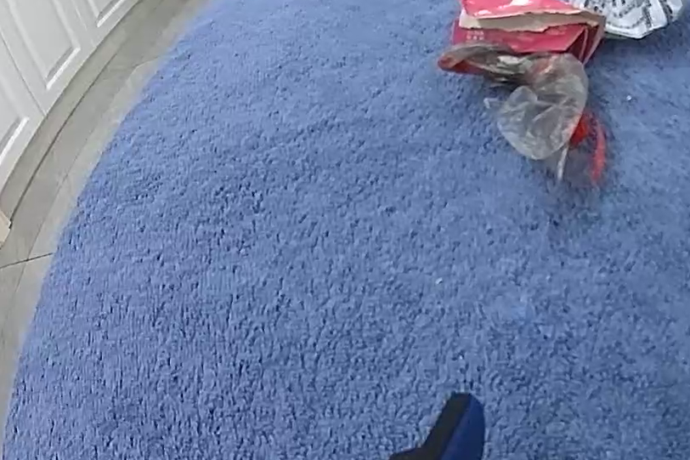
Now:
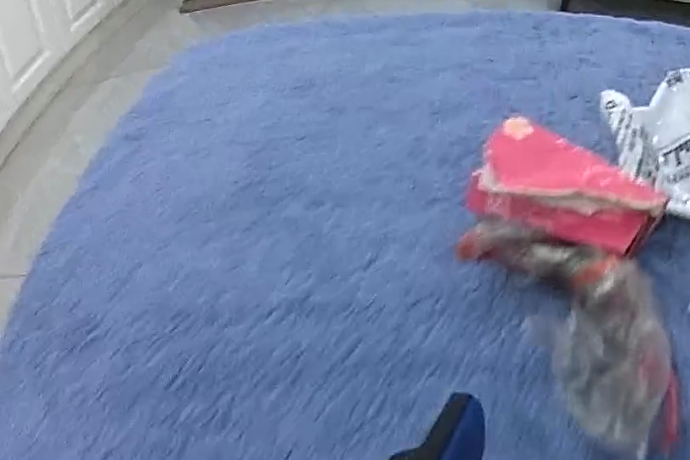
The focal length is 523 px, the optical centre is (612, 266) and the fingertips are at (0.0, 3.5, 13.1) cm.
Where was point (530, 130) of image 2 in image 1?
out of view
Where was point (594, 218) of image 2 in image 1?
[545, 34]
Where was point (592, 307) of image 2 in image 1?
[537, 83]
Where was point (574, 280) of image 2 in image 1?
[526, 73]
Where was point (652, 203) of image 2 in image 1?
[587, 14]
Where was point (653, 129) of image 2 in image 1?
out of view
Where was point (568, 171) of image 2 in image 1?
[522, 2]
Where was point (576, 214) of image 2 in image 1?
[532, 34]
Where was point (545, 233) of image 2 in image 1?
[506, 46]
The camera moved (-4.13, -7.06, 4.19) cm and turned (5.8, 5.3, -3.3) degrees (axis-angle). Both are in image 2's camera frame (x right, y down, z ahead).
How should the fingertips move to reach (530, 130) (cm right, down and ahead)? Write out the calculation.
Match in image 1: out of view, so can't triangulate
Depth ≈ 19.4 cm
Right of the camera ≈ -3.1 cm
Down from the camera ≈ -5.2 cm
Offset = (right, down, depth) − fingertips = (-3.1, -5.2, 19.4) − (0.0, 3.5, 13.1) = (-3.1, -8.7, 6.3) cm
Would closing now pinch that exact spot? no
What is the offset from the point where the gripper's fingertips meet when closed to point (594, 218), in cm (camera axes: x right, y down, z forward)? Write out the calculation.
Match in image 1: (545, 34)
Lens distortion: too large to triangulate
Depth ≈ 18.6 cm
Right of the camera = (x − centre x) × depth ÷ focal length = (594 − 612) × 18.6 ÷ 523 = -0.6 cm
Down from the camera = (y − centre y) × depth ÷ focal length = (218 − 266) × 18.6 ÷ 523 = -1.7 cm
Offset = (right, down, depth) − fingertips = (-0.6, -1.7, 18.6) − (0.0, 3.5, 13.1) = (-0.6, -5.2, 5.5) cm
Would closing now pinch that exact spot? no
